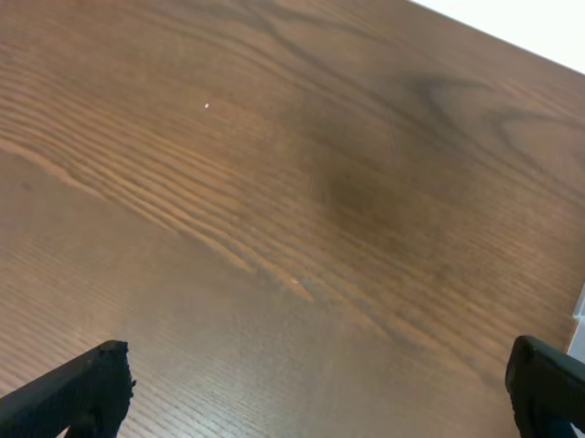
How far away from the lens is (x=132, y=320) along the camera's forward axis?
0.351 m

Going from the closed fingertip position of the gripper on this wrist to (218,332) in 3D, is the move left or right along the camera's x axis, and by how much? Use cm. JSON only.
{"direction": "left", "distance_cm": 6.7}

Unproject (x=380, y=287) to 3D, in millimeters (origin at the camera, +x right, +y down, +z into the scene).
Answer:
(81, 63, 357)

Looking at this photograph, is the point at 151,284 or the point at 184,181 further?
the point at 184,181

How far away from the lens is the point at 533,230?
370mm

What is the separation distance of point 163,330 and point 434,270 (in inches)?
9.78

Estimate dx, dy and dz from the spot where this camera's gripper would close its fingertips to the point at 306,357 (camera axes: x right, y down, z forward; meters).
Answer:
(0.009, 0.086, 0.247)

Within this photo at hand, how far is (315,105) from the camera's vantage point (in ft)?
1.330

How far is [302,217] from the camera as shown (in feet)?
1.228

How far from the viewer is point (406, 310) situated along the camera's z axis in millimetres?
352

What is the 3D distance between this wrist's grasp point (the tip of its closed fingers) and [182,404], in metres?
0.284

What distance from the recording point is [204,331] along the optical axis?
0.348 m

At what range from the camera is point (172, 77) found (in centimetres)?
41.4

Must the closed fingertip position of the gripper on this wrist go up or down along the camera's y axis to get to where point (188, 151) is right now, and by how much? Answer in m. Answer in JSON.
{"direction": "up", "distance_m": 0.100}

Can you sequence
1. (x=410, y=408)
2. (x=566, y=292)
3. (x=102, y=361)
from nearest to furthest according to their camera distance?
(x=102, y=361) → (x=410, y=408) → (x=566, y=292)

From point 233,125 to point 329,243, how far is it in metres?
0.153

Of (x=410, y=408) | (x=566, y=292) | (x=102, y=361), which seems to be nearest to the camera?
(x=102, y=361)

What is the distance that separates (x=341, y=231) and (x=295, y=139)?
10.4 cm

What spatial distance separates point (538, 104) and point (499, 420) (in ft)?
1.039

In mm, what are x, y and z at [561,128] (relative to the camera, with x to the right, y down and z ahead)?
(281, -95, 398)

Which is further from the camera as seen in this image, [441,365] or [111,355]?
[441,365]

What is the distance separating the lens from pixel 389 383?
336mm

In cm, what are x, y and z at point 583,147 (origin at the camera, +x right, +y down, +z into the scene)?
(30.1, -7.4, 39.3)

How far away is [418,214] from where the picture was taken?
375 millimetres

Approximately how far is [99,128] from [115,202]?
0.081 m

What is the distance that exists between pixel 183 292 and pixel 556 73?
0.449m

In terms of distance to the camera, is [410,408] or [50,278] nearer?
[410,408]
